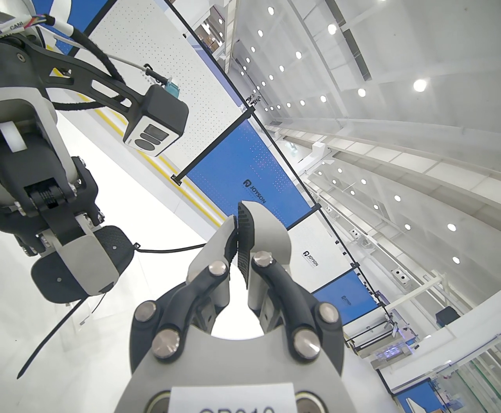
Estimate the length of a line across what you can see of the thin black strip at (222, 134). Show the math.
Actual span ≈ 97.0 cm
Endpoints: (175, 181), (252, 106)
Span in the image = √((252 - 175)² + (181 - 106)²) = 107 px
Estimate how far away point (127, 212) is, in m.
0.410
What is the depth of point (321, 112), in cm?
555.3
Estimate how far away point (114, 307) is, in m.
0.275
